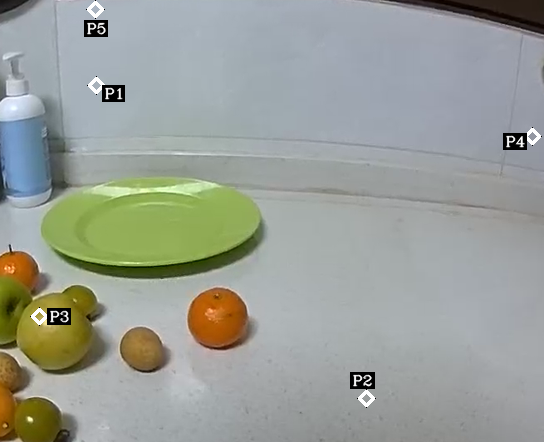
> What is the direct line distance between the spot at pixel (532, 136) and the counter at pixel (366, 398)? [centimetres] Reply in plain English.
Estimated: 51.6 cm.
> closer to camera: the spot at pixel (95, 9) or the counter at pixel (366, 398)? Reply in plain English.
The closer one is the counter at pixel (366, 398).
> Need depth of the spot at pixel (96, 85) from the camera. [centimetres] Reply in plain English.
That's 61.1 cm.
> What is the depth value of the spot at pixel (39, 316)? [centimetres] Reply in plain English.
About 29.5 cm.
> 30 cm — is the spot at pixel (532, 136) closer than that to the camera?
No.
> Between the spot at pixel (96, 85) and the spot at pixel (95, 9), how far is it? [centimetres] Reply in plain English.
That's roughly 10.0 cm.
